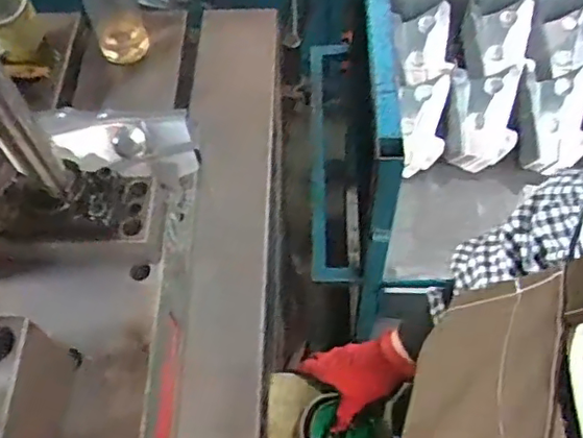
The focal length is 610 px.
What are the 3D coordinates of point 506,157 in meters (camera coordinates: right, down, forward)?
(0.442, -0.125, 1.264)

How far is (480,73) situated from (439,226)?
362mm

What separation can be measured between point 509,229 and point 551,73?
3.195 feet

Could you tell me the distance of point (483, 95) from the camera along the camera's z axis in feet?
4.221

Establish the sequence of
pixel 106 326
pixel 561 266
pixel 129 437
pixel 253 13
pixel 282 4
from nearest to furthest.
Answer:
pixel 561 266
pixel 129 437
pixel 106 326
pixel 253 13
pixel 282 4

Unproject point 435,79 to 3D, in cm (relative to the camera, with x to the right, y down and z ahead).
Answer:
(30.8, -29.8, 131.4)

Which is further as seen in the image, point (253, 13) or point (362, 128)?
point (362, 128)

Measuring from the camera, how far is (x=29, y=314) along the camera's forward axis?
0.558 meters

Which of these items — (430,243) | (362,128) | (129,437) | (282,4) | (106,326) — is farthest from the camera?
(282,4)

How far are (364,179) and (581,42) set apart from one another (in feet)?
2.629

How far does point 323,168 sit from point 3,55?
4.114 feet

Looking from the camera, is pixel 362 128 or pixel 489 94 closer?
pixel 489 94

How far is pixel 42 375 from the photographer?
0.488 metres

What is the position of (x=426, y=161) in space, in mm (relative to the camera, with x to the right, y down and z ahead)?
(275, -118, 1254)

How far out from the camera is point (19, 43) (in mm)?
848

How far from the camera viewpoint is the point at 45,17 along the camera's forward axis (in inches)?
35.37

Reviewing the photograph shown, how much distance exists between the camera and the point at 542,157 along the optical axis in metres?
1.254

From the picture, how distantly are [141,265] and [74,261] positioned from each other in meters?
0.064

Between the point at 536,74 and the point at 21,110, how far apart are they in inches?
45.16

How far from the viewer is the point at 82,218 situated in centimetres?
51.3

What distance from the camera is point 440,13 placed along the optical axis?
138.2 centimetres

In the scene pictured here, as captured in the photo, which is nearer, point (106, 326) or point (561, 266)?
point (561, 266)

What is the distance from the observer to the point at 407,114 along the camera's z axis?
1.263 metres
